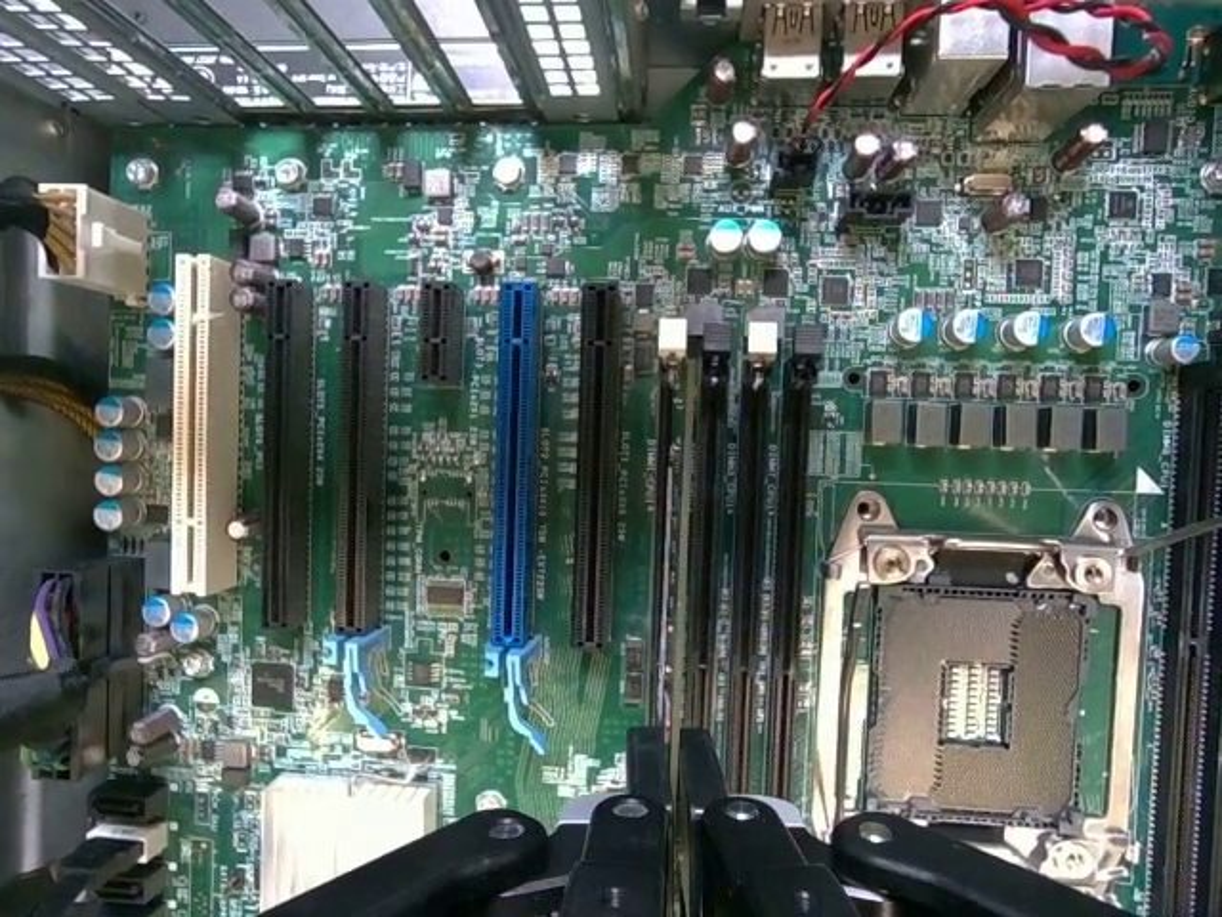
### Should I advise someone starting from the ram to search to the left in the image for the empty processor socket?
no

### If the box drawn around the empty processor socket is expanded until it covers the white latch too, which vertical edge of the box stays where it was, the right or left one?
right

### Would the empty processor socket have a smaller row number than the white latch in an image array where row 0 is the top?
no

